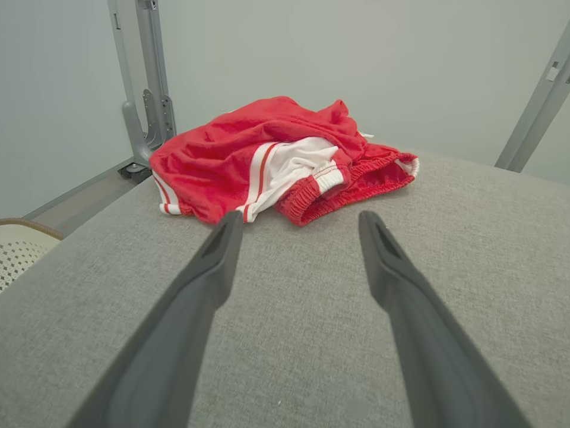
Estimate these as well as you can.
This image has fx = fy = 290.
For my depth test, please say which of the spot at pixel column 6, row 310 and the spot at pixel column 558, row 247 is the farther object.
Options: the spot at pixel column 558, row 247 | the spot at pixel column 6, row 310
the spot at pixel column 558, row 247
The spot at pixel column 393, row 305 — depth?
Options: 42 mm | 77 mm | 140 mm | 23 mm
77 mm
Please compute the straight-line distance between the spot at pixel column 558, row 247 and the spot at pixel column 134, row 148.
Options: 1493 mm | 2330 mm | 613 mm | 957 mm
957 mm
